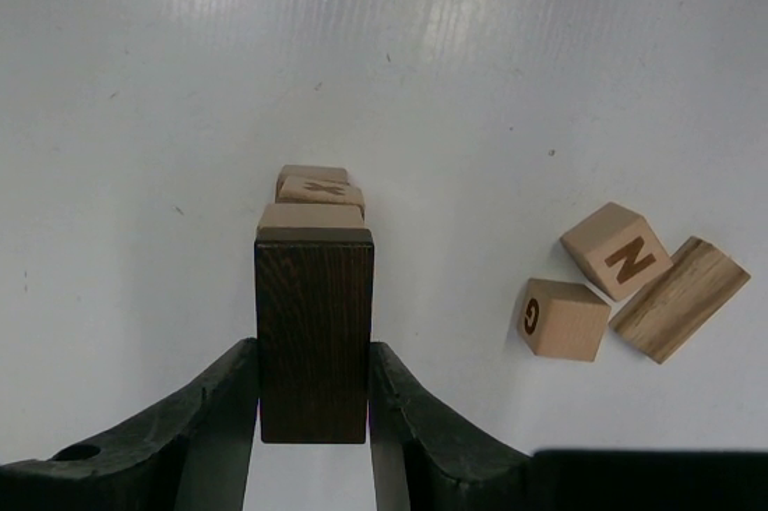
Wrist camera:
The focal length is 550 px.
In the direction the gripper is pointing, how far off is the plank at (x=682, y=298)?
8.5 cm
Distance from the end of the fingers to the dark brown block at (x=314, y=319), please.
1.2 cm
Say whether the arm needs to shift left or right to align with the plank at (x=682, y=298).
right
